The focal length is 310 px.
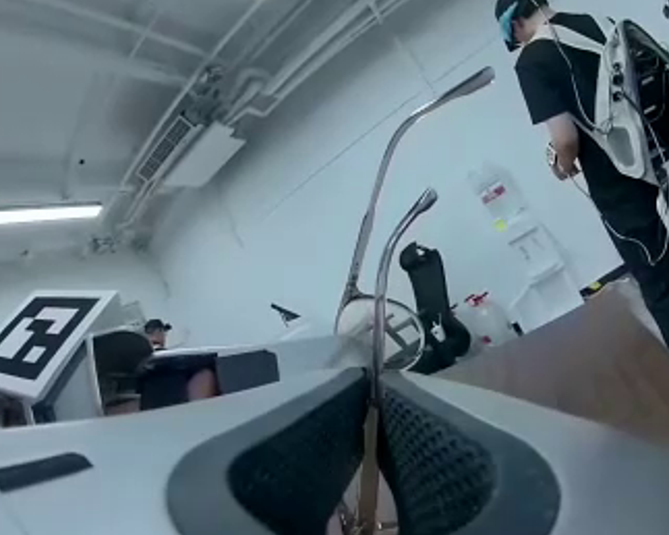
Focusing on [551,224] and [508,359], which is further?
[551,224]

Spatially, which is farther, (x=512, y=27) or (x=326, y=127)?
(x=326, y=127)

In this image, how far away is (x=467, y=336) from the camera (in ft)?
6.093

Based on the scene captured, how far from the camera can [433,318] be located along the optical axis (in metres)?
2.036

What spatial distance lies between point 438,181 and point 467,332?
1181 mm

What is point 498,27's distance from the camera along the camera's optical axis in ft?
5.989

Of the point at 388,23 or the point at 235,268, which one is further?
the point at 235,268

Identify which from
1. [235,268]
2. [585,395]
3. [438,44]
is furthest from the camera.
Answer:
[235,268]

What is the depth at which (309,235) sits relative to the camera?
9.810ft

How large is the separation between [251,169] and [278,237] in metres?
0.810

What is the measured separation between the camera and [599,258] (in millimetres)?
1785

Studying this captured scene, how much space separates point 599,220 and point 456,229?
1.075 m

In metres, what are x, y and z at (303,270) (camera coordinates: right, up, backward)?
(-0.305, -0.032, -3.088)

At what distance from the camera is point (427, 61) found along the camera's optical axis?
2166 millimetres

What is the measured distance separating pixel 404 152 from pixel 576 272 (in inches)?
64.54

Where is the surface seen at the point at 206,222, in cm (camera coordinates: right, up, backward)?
(-157.9, 51.6, -373.5)

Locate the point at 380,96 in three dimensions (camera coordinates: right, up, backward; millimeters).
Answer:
(370, 1467, -2421)

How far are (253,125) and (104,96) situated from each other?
149.2 centimetres

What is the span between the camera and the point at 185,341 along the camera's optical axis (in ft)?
14.011

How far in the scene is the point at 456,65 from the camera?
6.750 ft

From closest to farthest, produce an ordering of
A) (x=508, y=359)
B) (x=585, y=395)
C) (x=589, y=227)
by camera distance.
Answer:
(x=585, y=395) → (x=508, y=359) → (x=589, y=227)

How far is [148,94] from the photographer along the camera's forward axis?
2.493m

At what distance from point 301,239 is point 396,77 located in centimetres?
173.2
